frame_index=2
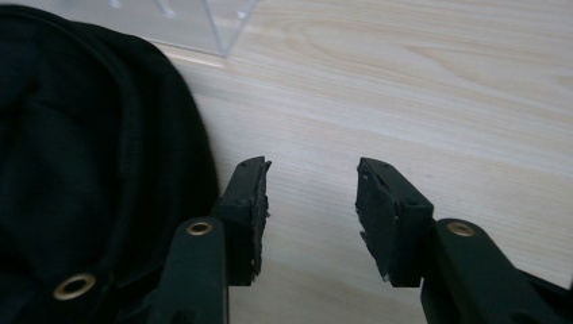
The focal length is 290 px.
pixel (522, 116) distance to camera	0.164 metres
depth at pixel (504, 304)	0.047 metres
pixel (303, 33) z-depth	0.202 metres
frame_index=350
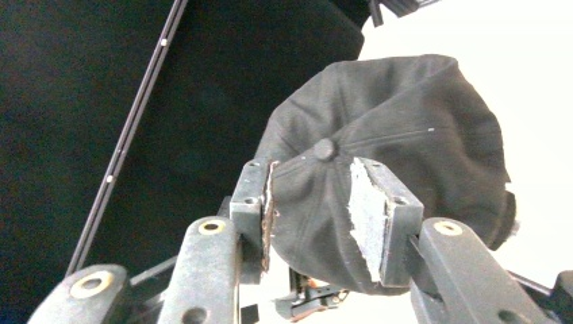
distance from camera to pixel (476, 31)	0.423 metres
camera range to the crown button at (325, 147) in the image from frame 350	0.224 metres
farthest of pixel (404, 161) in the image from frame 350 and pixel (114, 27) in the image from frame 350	Pixel (114, 27) in the image from frame 350
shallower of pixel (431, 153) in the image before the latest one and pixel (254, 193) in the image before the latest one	Pixel (254, 193) in the image before the latest one
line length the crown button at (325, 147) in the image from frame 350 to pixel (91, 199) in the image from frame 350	1.088 metres
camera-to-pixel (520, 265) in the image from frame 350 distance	0.293 metres
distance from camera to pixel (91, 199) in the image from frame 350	1.030 metres
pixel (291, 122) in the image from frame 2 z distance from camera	0.172 metres
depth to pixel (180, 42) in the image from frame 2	0.198 metres
